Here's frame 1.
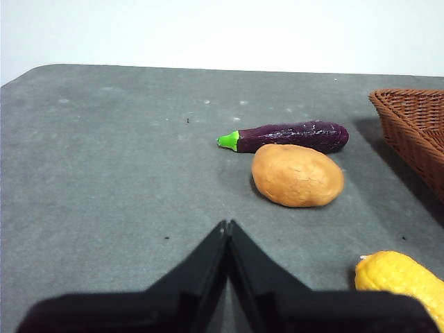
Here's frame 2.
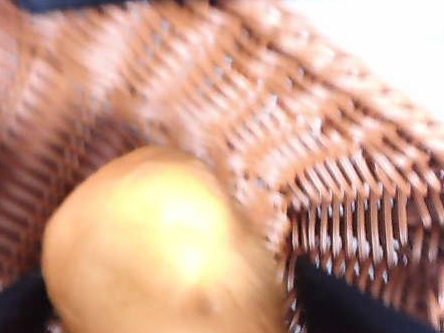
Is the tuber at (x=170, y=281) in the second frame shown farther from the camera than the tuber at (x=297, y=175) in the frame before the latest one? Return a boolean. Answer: false
